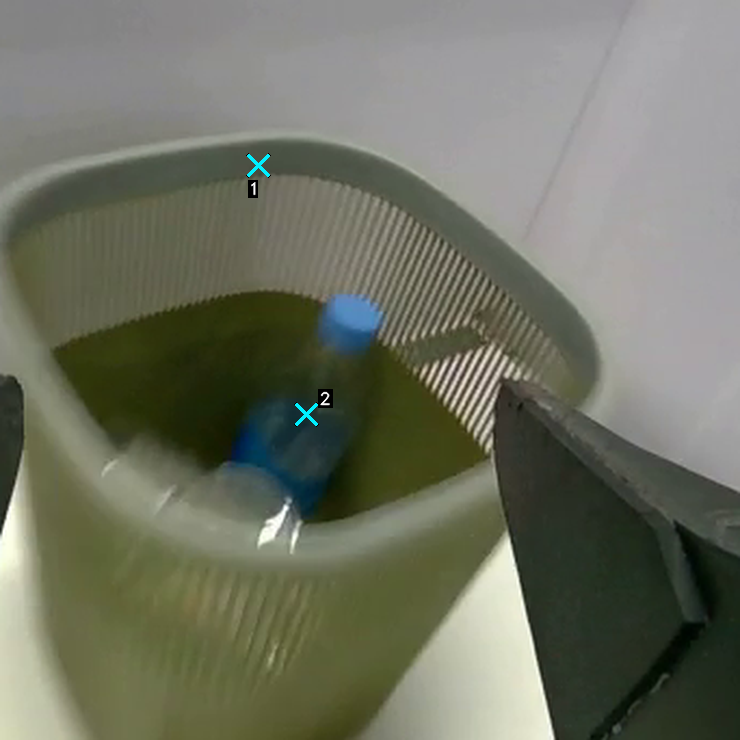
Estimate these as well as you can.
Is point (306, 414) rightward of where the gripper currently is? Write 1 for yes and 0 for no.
1
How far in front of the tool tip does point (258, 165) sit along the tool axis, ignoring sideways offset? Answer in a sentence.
The forward offset of point (258, 165) from the gripper's fingertips along the tool axis is 27.8 centimeters.
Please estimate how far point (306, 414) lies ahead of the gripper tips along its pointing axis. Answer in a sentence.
Only counting the approach direction, point (306, 414) is forward of the fingertip plane by 20.2 centimeters.
